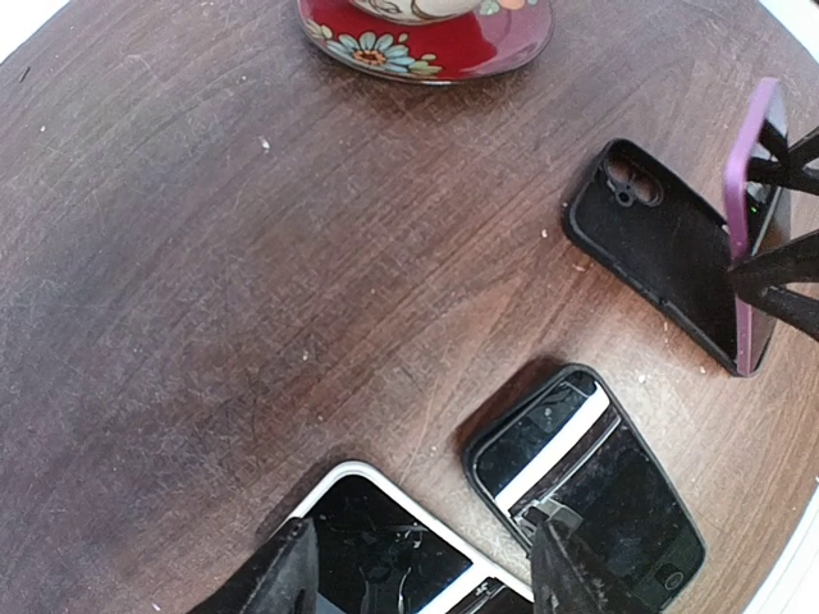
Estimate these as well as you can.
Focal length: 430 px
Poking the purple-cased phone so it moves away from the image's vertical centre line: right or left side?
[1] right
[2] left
[2]
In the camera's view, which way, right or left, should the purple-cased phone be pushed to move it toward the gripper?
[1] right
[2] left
[2]
